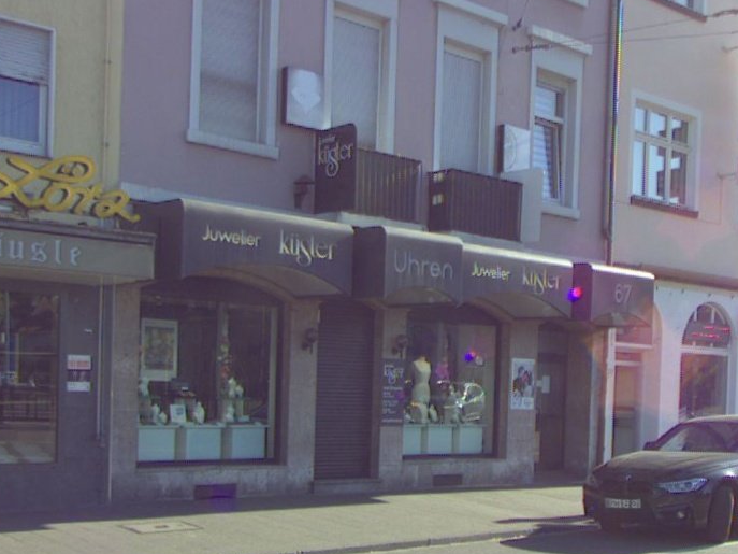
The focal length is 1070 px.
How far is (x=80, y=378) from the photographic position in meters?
13.0

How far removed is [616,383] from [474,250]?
561 centimetres

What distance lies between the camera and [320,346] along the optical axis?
1571 centimetres

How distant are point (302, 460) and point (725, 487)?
230 inches

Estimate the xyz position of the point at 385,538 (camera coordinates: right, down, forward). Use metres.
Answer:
(0.18, 2.74, 11.40)

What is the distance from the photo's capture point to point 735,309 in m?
22.6

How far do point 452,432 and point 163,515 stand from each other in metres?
6.65

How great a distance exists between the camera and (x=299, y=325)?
1520 centimetres

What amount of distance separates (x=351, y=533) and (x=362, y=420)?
4.49 metres

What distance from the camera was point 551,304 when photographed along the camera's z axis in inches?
683

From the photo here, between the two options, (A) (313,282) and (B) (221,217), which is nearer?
(B) (221,217)

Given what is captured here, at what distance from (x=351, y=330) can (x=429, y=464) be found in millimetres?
2459

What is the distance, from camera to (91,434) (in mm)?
12994

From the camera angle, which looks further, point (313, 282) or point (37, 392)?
point (313, 282)

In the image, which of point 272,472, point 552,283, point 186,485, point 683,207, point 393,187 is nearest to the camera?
point 186,485

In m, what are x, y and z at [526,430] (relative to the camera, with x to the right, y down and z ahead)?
(2.73, 2.55, 18.24)

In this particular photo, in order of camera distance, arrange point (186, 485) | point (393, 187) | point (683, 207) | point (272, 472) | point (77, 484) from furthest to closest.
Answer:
point (683, 207) → point (393, 187) → point (272, 472) → point (186, 485) → point (77, 484)

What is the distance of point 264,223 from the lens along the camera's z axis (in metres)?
13.4

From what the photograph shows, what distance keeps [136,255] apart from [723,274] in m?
13.9

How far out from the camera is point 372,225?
47.8ft

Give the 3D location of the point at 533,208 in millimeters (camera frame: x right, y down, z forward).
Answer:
(2641, -1035, 17426)

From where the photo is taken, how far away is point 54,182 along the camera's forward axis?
37.4 ft
